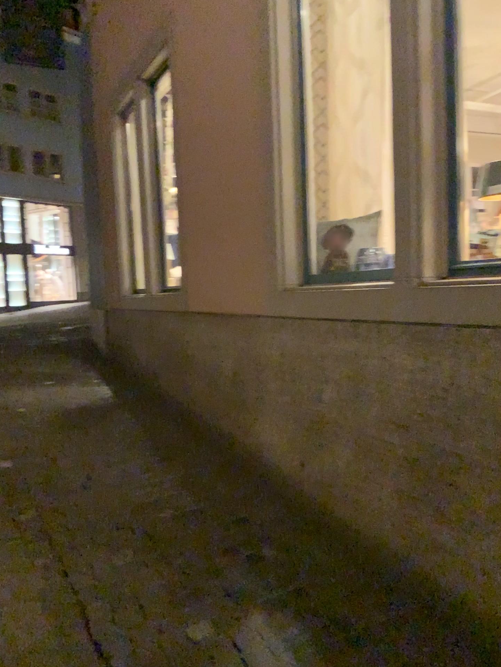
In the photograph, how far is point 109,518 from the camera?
2851mm

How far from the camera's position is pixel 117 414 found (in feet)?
14.8

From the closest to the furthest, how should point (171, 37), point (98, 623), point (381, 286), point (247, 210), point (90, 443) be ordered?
point (98, 623) < point (381, 286) < point (247, 210) < point (90, 443) < point (171, 37)

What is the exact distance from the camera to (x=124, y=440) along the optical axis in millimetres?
3945

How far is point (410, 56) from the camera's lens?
2.12 m

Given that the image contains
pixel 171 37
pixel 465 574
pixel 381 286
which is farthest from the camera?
pixel 171 37

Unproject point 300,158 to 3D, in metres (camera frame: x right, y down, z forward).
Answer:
(0.28, -0.98, 3.10)

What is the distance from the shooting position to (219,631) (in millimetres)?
2028

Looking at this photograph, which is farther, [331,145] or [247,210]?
[247,210]

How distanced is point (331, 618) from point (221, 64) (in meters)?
3.19

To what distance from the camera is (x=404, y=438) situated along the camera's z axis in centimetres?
222

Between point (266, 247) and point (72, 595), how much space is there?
6.48ft

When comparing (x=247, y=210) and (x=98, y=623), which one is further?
(x=247, y=210)

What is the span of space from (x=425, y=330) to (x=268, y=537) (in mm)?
1258

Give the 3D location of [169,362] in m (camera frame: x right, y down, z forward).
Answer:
(-0.69, 0.24, 4.72)

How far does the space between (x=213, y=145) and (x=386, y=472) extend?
2.49 meters

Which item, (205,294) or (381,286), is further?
(205,294)

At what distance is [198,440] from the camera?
393 cm

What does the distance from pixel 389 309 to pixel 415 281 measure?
0.58 feet

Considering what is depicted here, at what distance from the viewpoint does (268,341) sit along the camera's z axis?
3218 millimetres

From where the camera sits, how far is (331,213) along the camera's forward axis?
10.4ft

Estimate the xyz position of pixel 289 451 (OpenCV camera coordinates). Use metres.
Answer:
(0.21, 0.63, 3.01)

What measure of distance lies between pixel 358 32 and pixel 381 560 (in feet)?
8.65
